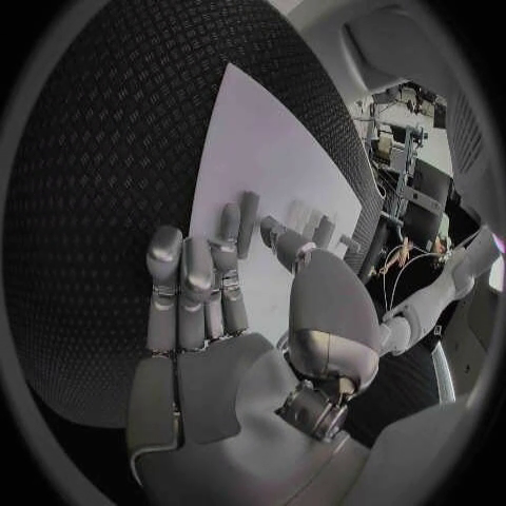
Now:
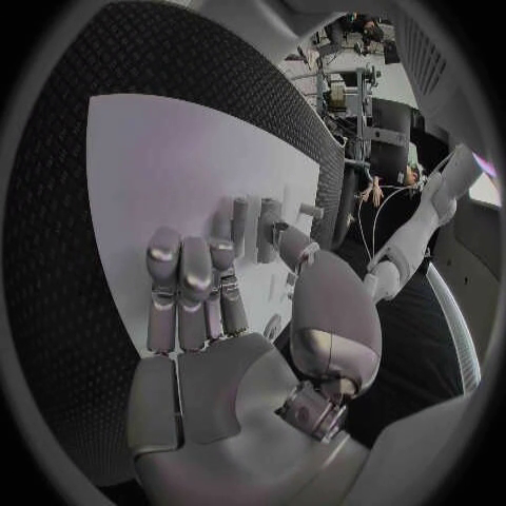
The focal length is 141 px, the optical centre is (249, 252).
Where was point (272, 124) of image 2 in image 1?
[332, 150]
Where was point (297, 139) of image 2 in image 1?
[348, 172]
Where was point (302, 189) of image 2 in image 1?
[342, 219]
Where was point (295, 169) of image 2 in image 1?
[342, 198]
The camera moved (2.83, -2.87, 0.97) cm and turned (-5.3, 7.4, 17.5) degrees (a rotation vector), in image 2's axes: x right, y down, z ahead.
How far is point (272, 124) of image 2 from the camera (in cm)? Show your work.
In image 1: (332, 150)
Lens distortion: too large to triangulate
Estimated depth ≈ 15.8 cm
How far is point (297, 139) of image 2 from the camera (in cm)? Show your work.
In image 1: (348, 172)
Lens distortion: too large to triangulate
Estimated depth ≈ 20.8 cm
